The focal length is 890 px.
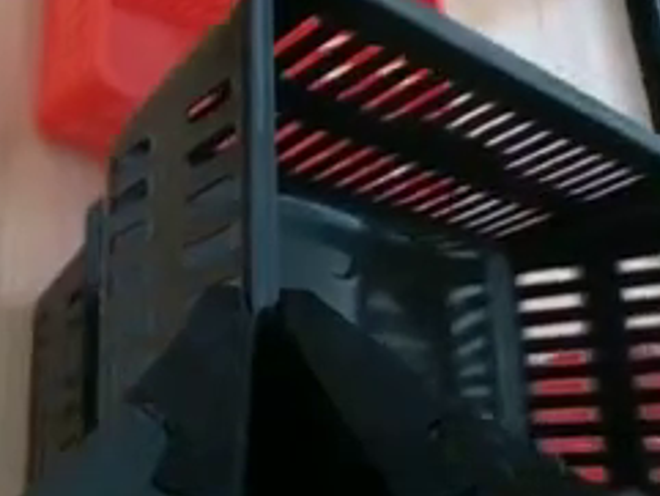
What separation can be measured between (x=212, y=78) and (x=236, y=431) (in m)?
0.066

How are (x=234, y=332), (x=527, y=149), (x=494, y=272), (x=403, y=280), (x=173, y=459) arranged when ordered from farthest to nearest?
(x=494, y=272) > (x=403, y=280) > (x=527, y=149) > (x=234, y=332) > (x=173, y=459)

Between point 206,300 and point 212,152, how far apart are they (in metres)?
0.029

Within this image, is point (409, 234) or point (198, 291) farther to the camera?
point (409, 234)

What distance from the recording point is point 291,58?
0.477 ft

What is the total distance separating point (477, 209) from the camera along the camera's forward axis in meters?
0.216

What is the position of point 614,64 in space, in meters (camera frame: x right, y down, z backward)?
(0.174, -0.116, -0.585)

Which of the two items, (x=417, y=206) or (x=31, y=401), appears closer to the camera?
(x=417, y=206)

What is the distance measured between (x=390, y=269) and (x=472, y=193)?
2.5cm

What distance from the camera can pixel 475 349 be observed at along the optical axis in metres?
0.232

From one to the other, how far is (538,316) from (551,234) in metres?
0.022

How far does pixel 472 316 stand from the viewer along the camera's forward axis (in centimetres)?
23.2

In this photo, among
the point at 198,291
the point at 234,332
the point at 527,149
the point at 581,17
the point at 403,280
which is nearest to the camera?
the point at 234,332

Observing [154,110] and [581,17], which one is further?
[581,17]

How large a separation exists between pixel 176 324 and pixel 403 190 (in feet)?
0.277

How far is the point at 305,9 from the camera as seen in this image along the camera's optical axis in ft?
0.441

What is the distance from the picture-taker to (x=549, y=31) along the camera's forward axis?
0.532 metres

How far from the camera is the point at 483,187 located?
20.5 cm

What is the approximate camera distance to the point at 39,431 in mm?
219

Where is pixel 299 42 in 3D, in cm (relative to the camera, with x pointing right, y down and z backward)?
(-0.5, -3.3, -14.2)

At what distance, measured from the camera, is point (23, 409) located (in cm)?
23.2

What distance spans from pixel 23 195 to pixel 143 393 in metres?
0.189

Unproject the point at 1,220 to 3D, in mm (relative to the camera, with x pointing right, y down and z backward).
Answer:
(-93, -7, -240)
